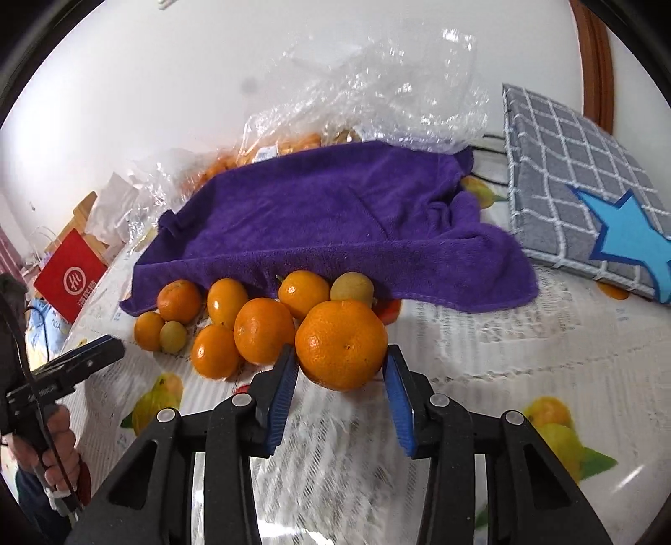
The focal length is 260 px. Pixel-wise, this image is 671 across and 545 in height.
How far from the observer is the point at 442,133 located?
0.239 meters

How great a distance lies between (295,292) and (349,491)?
116 mm

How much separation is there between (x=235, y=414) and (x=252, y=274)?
0.412ft

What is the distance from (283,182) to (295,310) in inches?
9.21

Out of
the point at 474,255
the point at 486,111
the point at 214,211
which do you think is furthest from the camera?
the point at 214,211

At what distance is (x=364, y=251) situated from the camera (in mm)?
152

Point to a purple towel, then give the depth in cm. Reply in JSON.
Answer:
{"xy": [336, 218], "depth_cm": 23.4}

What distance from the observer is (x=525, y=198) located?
0.173 metres

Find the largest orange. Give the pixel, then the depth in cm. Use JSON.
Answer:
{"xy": [342, 344], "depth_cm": 10.2}

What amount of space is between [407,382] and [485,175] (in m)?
0.273

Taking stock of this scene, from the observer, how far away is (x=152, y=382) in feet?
0.523

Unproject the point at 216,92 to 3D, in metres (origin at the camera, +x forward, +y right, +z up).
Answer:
(0.387, -0.264, 0.411)

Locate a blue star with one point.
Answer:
(633, 229)

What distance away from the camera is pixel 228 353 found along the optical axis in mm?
144

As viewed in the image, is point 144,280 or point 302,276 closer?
point 302,276

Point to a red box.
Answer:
(69, 279)

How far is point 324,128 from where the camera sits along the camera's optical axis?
36.4 centimetres

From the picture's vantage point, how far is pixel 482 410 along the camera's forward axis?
106 mm

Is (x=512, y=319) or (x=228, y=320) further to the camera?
(x=228, y=320)

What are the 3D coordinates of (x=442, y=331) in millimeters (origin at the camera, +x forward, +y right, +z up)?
(143, 61, -27)

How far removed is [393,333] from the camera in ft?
0.497
